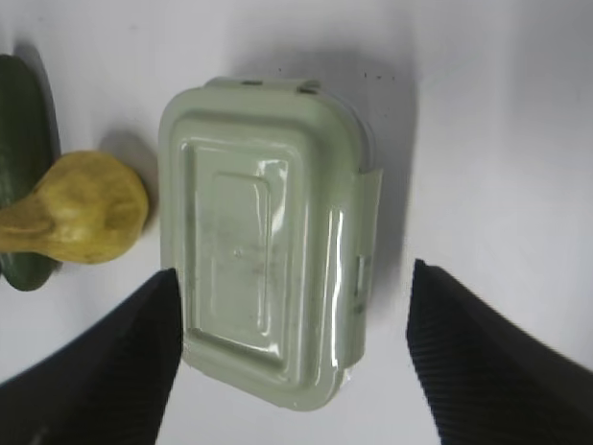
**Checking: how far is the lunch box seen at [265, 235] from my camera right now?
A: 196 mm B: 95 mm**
A

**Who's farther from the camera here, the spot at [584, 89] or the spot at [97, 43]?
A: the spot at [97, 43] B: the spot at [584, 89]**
A

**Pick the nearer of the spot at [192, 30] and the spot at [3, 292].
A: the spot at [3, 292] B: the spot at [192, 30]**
B

